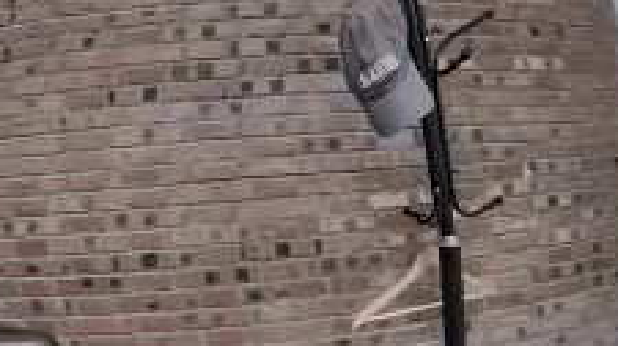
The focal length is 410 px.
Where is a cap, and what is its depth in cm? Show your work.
Location: (385, 81)
Edge pixels: (357, 0), (404, 129)
Size in the image = √((404 − 357)² + (129 − 0)²) = 137 px
Physical size ≈ 26.0 cm
Depth = focal length × physical size ÷ size in the image = 410 × 26.0 ÷ 137 = 77.8 cm
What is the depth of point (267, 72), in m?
1.22
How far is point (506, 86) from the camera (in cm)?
135.3
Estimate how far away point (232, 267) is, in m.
1.16
